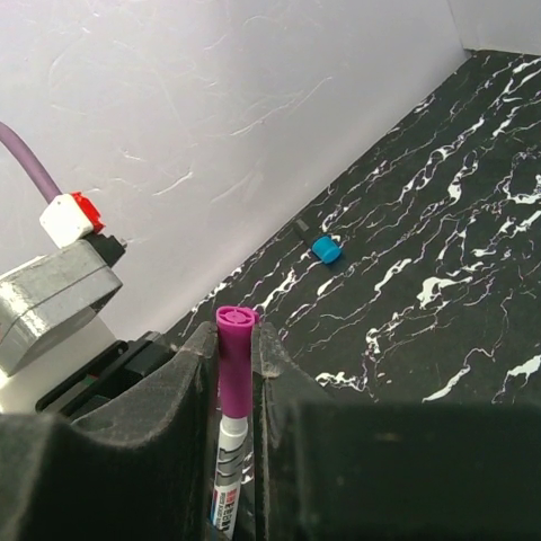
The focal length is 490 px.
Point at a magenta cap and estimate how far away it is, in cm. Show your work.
Location: (237, 318)
Endpoints: (237, 307), (237, 417)
Size in the image = 417 - 307 = 110 px
Actual size ≈ 3.4 cm
Depth = focal length * actual size / size in the image = 490 * 3.4 / 110 = 15.1 cm
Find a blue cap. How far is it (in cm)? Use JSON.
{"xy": [327, 250], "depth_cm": 60.2}
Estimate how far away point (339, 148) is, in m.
0.71
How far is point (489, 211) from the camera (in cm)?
52.5
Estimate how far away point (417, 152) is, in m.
0.65
